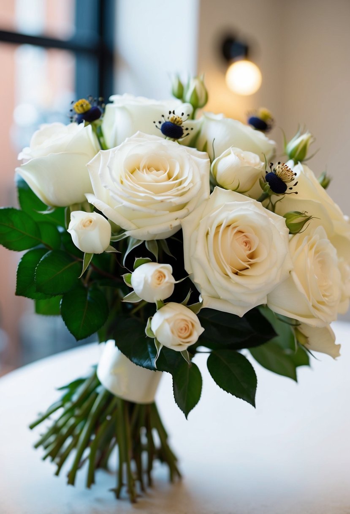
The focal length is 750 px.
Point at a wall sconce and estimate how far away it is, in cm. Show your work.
Pixel: (240, 68)
Opposite edges: (229, 36), (250, 94)
Apparent size = √((250 - 229)² + (94 - 36)²) = 62 px
True size ≈ 15.5 cm
Depth = focal length · true size / apparent size = 750 · 15.5 / 62 = 187.5 cm
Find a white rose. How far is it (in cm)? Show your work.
Pixel: (235, 252)
Opposite edges: (221, 189), (247, 310)
Apparent size = √((247 - 221)² + (310 - 189)²) = 124 px
True size ≈ 9.0 cm
Depth = focal length · true size / apparent size = 750 · 9.0 / 124 = 54.4 cm
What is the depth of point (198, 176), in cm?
55.7
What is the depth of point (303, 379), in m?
0.921
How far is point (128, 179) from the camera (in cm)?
55.2
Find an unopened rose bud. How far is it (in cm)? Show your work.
Pixel: (176, 326)
Opposite edges: (154, 315), (197, 338)
Apparent size = √((197 - 154)² + (338 - 315)²) = 49 px
True size ≈ 3.5 cm
Depth = focal length · true size / apparent size = 750 · 3.5 / 49 = 53.6 cm
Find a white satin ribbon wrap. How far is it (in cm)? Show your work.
Pixel: (126, 376)
Opposite edges: (100, 356), (154, 397)
Apparent size = √((154 - 100)² + (397 - 356)²) = 68 px
True size ≈ 6.1 cm
Depth = focal length · true size / apparent size = 750 · 6.1 / 68 = 67.3 cm
